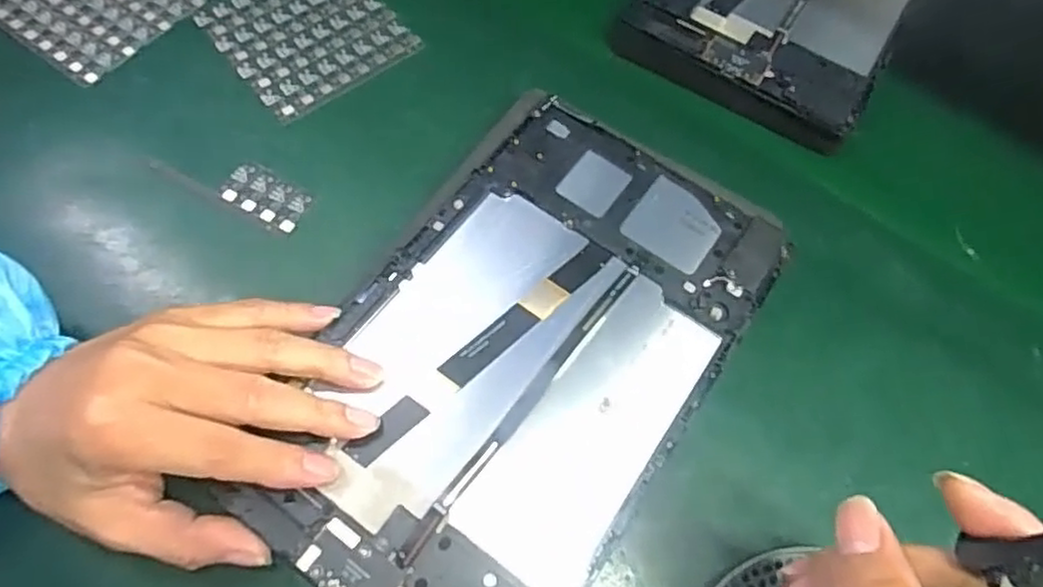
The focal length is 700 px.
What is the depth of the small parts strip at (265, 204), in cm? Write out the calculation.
Opposite edges: (229, 176), (302, 220)
Physical size ≈ 4.4 cm
Size in pixels = √((302 − 229)² + (220 − 176)²) = 85 px
Depth = focal length × physical size ÷ size in pixels = 700 × 4.4 ÷ 85 = 36.2 cm
